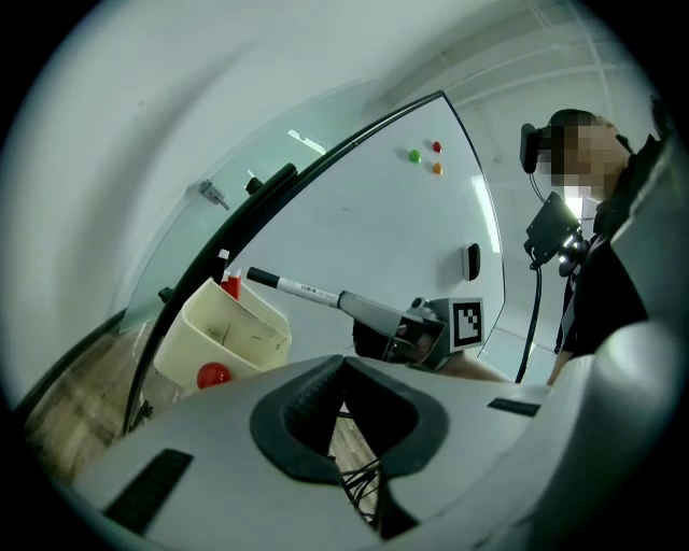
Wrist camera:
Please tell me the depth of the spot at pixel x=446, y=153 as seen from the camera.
32.0 cm or so.
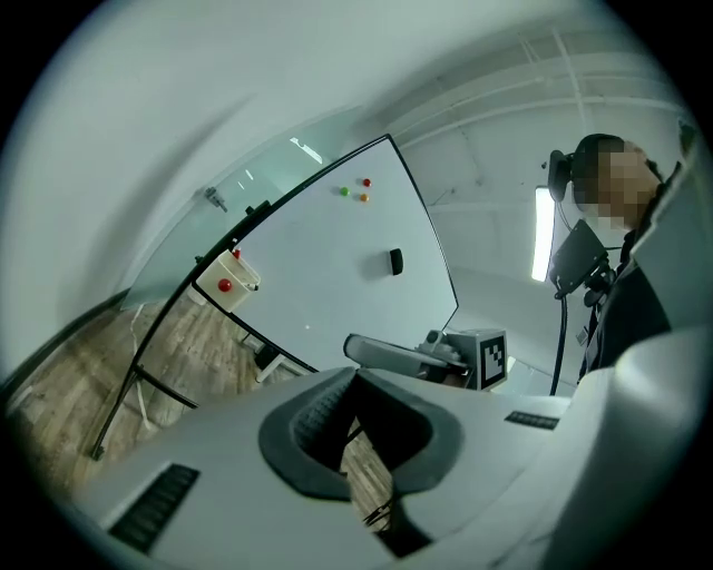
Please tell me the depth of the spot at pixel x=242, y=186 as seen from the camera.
90.1 cm or so.
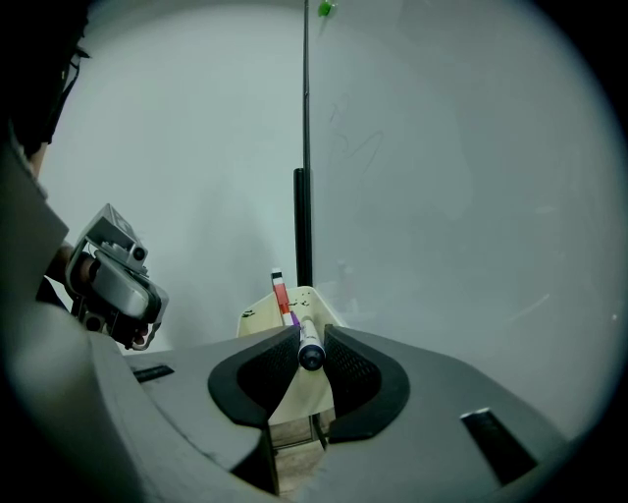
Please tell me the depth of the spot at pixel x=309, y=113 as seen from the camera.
15.6 cm or so.
